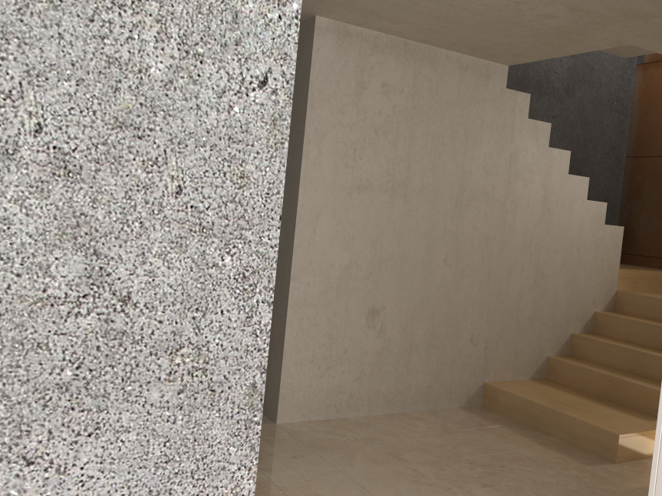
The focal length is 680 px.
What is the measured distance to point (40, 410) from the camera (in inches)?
17.3

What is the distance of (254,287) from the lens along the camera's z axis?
51cm

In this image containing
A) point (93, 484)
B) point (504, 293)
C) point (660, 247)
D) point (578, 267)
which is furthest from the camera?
point (660, 247)

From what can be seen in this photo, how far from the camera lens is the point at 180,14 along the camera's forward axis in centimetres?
46

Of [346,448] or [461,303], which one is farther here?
[461,303]

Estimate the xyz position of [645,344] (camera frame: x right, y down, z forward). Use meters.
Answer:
(2.41, 0.74, 5.22)

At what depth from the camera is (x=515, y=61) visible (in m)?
4.73

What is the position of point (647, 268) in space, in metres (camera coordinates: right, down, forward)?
(2.94, 0.19, 6.33)

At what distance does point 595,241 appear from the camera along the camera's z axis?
5.55 m

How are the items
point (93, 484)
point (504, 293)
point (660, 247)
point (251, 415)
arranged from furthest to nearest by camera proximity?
point (660, 247) > point (504, 293) > point (251, 415) > point (93, 484)

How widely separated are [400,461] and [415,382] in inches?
39.3

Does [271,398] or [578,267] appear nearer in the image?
[271,398]

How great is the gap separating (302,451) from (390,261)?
1385mm

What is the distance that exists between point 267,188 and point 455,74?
14.4 feet

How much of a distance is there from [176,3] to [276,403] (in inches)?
155

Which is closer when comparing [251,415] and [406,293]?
[251,415]

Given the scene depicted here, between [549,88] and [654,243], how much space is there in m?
1.83

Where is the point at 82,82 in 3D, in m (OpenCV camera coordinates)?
(-0.16, -0.11, 0.43)

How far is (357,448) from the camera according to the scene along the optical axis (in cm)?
391

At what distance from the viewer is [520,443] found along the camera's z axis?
4.30 meters

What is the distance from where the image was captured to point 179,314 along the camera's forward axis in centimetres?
48

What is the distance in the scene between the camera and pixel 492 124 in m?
4.85

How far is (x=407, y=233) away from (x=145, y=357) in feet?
13.6
